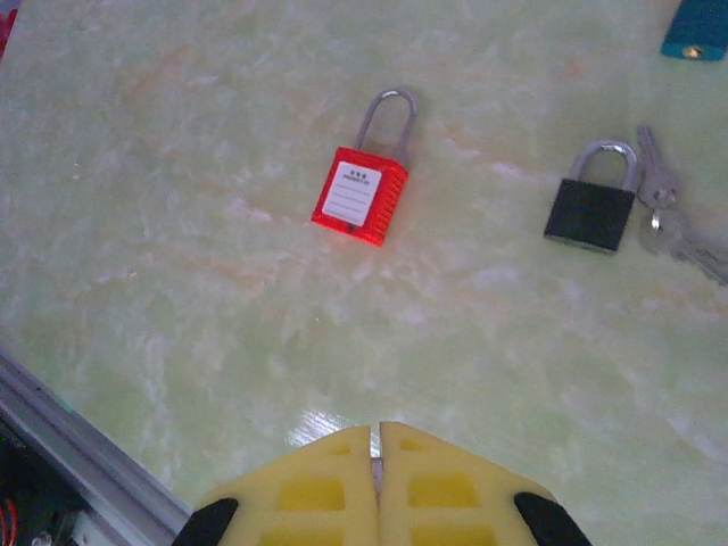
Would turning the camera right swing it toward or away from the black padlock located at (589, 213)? toward
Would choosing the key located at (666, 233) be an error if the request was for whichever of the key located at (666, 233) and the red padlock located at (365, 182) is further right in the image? no
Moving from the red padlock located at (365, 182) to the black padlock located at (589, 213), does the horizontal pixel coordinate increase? yes
